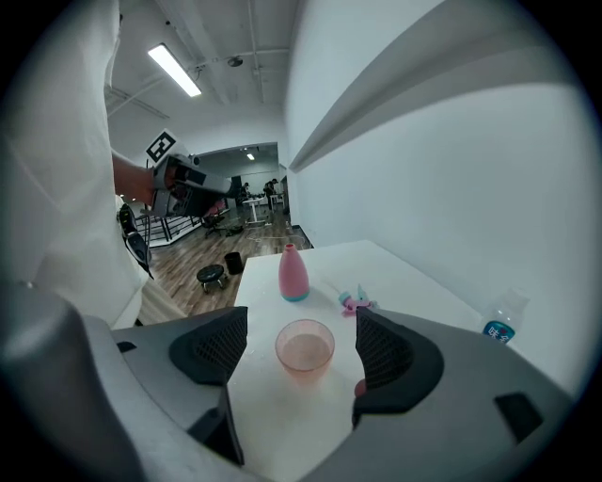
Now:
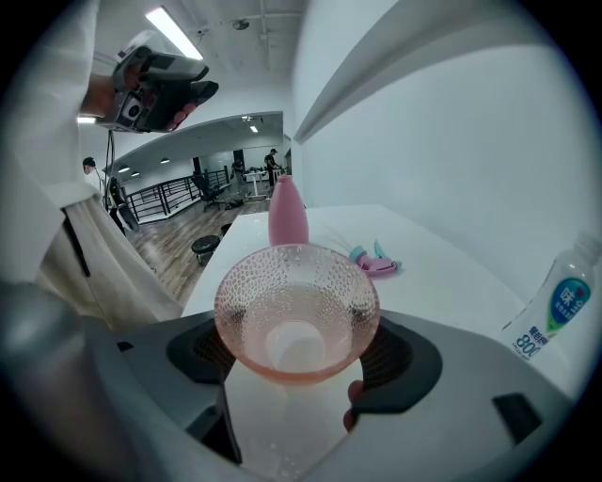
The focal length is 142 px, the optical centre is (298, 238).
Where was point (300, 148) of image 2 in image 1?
[295, 176]
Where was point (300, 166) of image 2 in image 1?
[296, 193]
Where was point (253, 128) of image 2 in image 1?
[250, 156]
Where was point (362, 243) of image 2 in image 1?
[348, 288]
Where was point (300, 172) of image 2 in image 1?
[296, 199]
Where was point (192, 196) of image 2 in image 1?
[192, 222]
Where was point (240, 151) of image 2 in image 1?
[238, 177]
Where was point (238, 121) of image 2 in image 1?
[235, 151]
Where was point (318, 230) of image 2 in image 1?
[315, 276]
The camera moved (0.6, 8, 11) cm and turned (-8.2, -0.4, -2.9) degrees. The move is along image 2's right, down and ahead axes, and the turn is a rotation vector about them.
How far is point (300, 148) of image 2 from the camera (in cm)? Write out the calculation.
Same point in image 1: (295, 176)
Lens distortion: too large to triangulate
Depth by eye ≈ 294.9 cm
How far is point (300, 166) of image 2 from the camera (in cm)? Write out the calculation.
Same point in image 1: (296, 193)
Lens distortion: small
With the camera's turn undone = (296, 193) rotated by (8.2, 0.4, 2.9) degrees = (300, 169)
Parallax in y = 169 - 166 = 3 px, too small to triangulate
Depth by eye ≈ 315.8 cm
